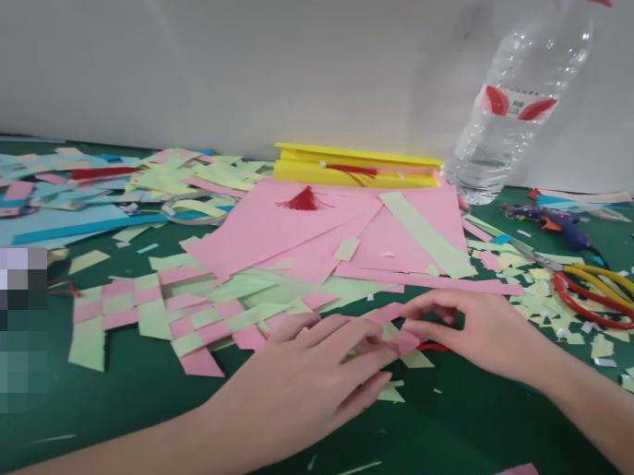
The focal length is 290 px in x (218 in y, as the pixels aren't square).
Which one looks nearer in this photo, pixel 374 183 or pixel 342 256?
pixel 342 256

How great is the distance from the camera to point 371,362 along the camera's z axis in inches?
7.34

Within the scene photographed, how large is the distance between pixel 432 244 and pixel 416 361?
0.608 feet

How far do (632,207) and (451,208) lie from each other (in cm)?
39.2

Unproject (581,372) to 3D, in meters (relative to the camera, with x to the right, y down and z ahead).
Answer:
(0.165, 0.114, 0.140)

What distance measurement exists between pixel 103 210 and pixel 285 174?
0.732 ft

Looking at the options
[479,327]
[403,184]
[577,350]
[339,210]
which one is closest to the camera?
[479,327]

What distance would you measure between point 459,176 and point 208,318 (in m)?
0.394

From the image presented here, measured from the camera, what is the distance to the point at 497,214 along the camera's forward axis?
16.05 inches

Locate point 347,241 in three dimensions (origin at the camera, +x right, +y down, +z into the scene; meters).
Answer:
(0.038, 0.007, 0.353)

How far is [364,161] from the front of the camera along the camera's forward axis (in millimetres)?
468

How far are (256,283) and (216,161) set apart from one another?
1.017 feet

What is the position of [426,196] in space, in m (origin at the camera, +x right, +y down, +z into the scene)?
(0.167, -0.084, 0.427)

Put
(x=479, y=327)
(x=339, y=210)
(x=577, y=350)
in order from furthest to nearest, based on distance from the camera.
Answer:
(x=339, y=210) → (x=577, y=350) → (x=479, y=327)

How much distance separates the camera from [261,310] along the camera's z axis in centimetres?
27.6

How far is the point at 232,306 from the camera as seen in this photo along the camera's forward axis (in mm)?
284

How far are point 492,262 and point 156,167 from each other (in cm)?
49.6

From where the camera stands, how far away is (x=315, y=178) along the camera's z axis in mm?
476

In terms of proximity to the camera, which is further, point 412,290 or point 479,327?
point 412,290

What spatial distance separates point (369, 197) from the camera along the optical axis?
1.419 ft

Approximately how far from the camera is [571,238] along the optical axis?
330 millimetres

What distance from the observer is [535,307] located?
256 millimetres
